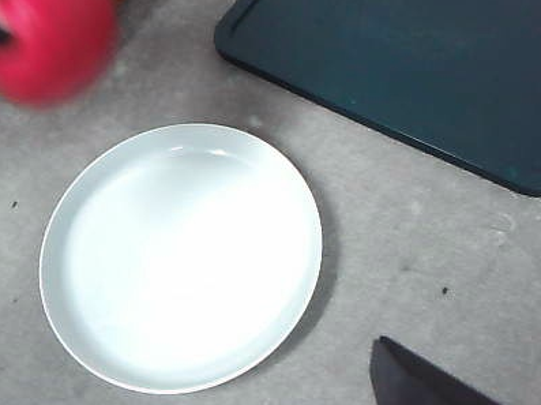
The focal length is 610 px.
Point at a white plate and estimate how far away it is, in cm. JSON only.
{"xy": [181, 247], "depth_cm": 40.8}
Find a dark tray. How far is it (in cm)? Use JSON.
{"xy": [464, 52], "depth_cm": 42.2}
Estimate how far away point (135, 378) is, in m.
0.369
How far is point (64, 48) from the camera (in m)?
0.244
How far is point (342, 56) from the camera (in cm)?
44.5
